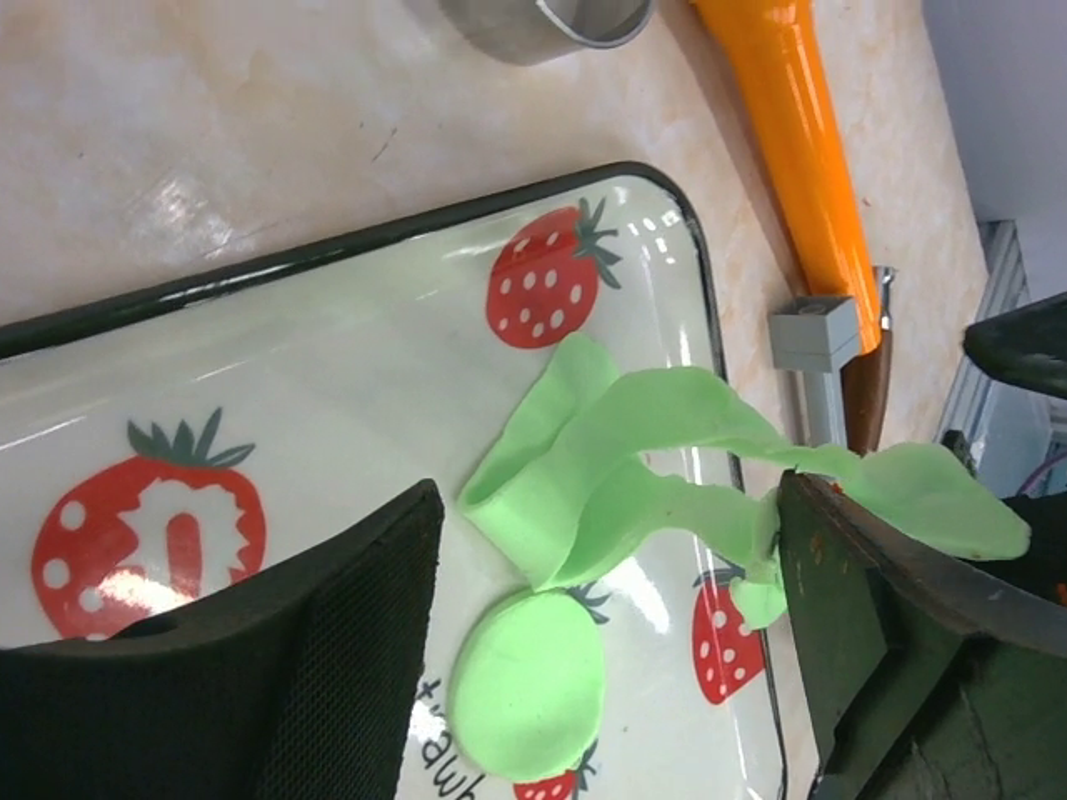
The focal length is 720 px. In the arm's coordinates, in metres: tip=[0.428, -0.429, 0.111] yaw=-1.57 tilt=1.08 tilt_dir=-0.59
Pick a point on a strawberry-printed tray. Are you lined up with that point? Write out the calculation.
Strawberry-printed tray: at (164, 432)
Spot straight below the gripper: (406, 456)
Error right in the image ≈ -0.062 m
Error up in the image ≈ 0.011 m
Image right, in the arm's axes = (cos(yaw), sin(yaw)) = (cos(-1.57), sin(-1.57)) = (0.001, -1.000)
Image up, in the arm's axes = (-sin(yaw), cos(yaw)) = (1.000, 0.001)
Move = error right × image right + error up × image up = -0.062 × (0.001, -1.000) + 0.011 × (1.000, 0.001) = (0.011, 0.062) m
Goal = tip + move = (0.428, -0.429) + (0.011, 0.062) = (0.439, -0.367) m
Distance to move = √(0.011² + 0.062²) = 0.063 m
Lined up (within 0.02 m)? 0.063 ≥ 0.02, so no
